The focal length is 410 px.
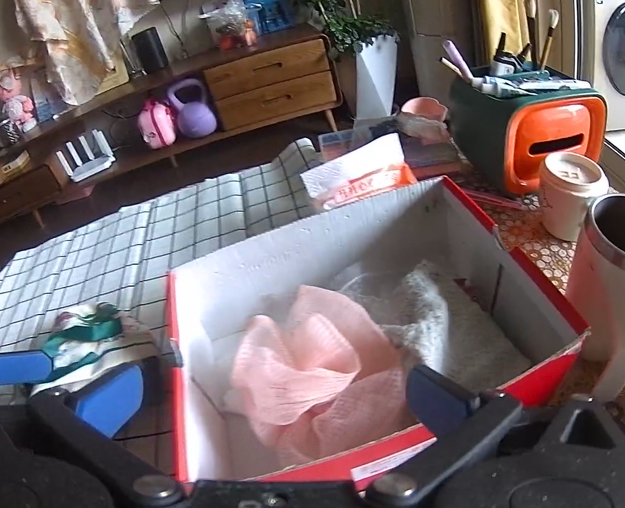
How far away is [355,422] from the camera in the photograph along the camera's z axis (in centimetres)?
22.8

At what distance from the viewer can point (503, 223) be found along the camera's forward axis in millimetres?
447

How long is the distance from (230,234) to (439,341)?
13.81 inches

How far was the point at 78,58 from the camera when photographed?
4.772ft

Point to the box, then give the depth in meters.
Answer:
[400,212], 0.372 meters

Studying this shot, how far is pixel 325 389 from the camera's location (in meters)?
0.232

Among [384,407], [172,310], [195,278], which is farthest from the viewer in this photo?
[195,278]

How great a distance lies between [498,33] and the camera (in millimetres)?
1206

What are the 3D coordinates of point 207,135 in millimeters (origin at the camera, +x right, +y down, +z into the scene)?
(-433, -500, 1623)

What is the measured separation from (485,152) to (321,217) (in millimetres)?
237

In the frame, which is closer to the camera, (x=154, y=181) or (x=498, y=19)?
(x=498, y=19)

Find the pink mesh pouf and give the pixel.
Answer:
(313,365)

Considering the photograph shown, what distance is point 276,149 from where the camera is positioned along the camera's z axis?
1.683 m

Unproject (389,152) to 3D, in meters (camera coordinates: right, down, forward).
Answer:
(0.086, -0.112, 0.437)

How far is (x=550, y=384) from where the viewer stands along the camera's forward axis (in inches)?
9.18

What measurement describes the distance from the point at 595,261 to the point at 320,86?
148.8 centimetres

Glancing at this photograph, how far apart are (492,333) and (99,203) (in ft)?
6.111

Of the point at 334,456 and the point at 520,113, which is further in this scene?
the point at 520,113

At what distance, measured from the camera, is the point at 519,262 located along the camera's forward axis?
27.3 centimetres
